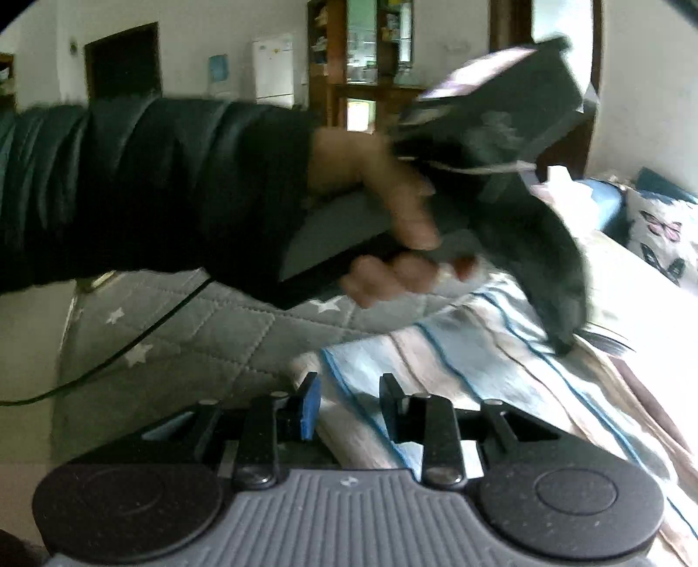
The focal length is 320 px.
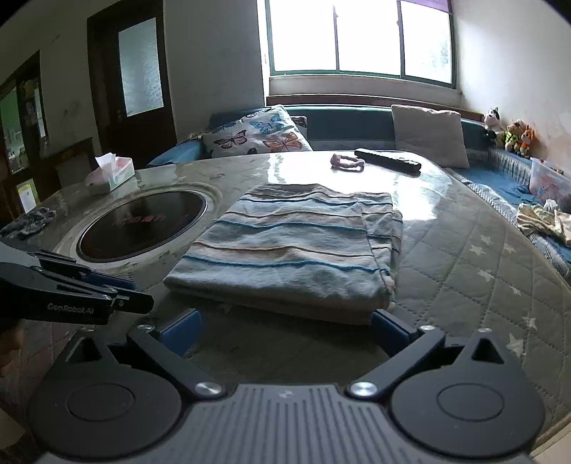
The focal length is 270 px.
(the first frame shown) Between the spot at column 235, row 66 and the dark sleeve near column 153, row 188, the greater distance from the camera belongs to the spot at column 235, row 66.
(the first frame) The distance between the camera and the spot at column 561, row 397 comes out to 17.2 cm.
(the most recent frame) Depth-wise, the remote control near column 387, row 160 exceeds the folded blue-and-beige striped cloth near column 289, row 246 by 30.2 cm.
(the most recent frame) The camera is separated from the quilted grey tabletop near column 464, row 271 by 23.5 cm.
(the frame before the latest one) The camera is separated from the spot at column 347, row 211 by 13.8 cm.
